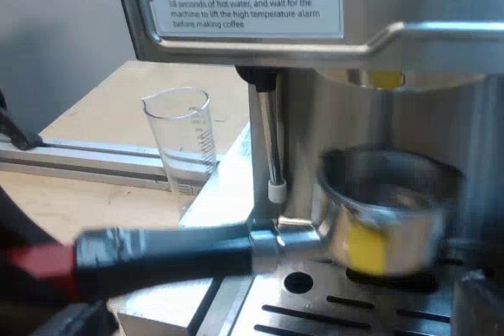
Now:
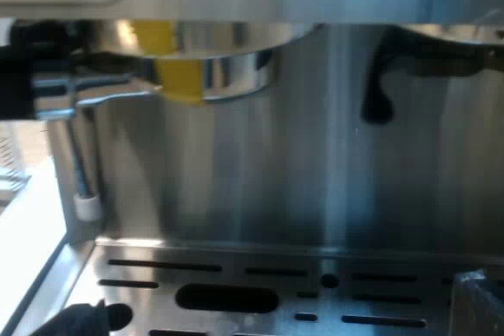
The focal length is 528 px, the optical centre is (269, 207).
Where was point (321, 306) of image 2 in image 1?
hidden
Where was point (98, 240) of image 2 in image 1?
[280, 218]
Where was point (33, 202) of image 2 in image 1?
[224, 183]
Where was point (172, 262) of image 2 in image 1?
hidden
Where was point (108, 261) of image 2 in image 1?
hidden
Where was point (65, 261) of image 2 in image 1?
hidden
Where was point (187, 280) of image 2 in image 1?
hidden
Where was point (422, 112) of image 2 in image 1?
out of view
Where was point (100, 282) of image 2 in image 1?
hidden
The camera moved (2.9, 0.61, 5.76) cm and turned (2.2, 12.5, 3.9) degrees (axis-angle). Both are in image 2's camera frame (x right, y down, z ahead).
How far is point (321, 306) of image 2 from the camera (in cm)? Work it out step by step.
Same point in image 1: hidden, so can't triangulate
Depth by eye: about 28.1 cm
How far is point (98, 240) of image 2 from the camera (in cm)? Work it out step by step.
Same point in image 1: (280, 218)
Lens distortion: small
Without the rotation = (280, 218) rotated by (-2.2, -12.5, -3.9) degrees = (165, 242)
Parallax in x = 165 - 98 = 67 px
Pixels from centre = 165 - 269 = -104 px
Depth = (focal length * move right - pixels from centre * move ahead) / parallax = (528 * 2.9 - (-104) * 5.76) / 67 = (1531.2 - (-599.04)) / 67 = 2130.24 / 67 = 31.8 cm
